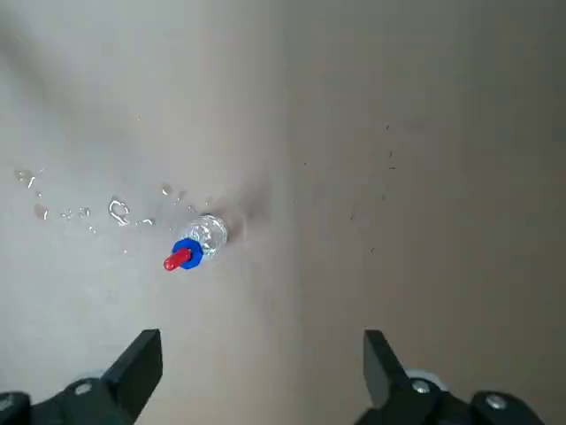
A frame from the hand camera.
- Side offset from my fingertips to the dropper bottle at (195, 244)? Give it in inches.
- Left: 3.7 in.
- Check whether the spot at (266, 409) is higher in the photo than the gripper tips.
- No.
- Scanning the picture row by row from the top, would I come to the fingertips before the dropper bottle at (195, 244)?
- No.
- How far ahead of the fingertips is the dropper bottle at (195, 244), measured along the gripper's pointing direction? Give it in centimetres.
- Roughly 24.1 cm.
